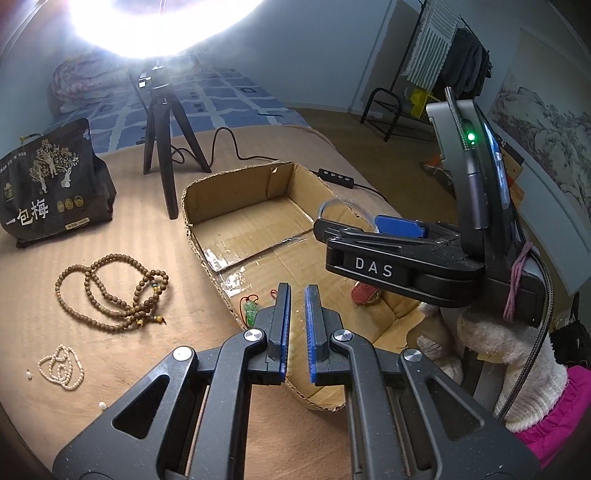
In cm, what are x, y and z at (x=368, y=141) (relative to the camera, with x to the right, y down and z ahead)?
(53.2, -66.8, 151.0)

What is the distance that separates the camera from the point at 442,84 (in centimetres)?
146.9

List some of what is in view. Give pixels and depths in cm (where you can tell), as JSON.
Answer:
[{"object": "cardboard box", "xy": [236, 175], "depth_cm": 27.3}, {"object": "clear bangle", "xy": [334, 204]}]

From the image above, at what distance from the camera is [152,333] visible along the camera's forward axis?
0.180 m

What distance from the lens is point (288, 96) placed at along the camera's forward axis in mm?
1579

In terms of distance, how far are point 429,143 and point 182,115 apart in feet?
8.354

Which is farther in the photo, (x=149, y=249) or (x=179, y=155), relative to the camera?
(x=179, y=155)

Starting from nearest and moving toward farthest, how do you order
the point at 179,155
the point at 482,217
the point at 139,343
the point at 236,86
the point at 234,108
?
the point at 482,217
the point at 139,343
the point at 179,155
the point at 234,108
the point at 236,86

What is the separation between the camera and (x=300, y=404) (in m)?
0.171

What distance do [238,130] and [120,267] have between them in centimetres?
39.3

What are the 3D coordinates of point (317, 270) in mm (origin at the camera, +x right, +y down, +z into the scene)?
(26, 45, 273)

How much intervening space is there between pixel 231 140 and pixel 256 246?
0.285 metres

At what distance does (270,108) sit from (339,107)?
1475 mm

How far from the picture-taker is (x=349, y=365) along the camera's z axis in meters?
0.068

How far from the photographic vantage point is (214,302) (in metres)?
0.221

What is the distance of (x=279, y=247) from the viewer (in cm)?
28.2

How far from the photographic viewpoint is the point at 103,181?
0.230 m

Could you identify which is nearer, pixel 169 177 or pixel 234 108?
pixel 169 177
